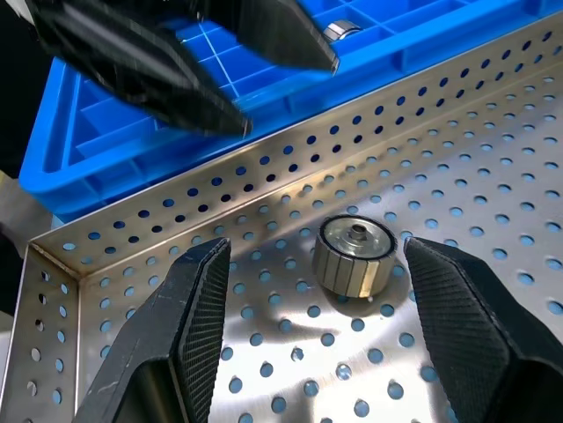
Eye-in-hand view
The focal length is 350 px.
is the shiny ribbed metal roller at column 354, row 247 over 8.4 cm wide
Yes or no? no
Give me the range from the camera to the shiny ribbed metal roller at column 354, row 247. approx. 15.0 cm
